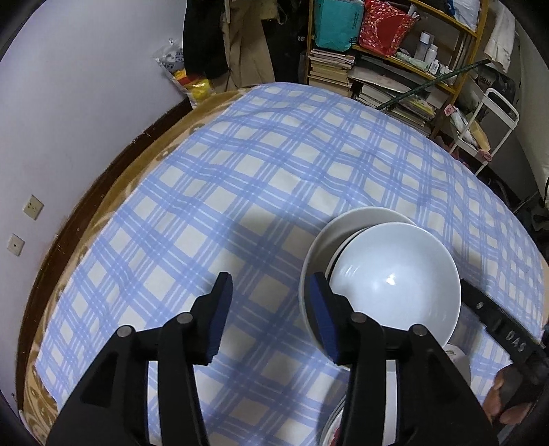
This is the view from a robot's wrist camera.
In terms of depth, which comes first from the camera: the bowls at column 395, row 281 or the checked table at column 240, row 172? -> The bowls is the nearer one.
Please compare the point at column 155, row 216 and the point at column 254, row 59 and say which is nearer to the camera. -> The point at column 155, row 216, by the look of it.
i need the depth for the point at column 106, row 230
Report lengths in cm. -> I'd estimate 23.2 cm.
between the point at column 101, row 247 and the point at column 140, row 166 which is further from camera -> Probably the point at column 140, row 166.
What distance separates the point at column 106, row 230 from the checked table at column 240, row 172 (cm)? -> My estimate is 21.0 cm.
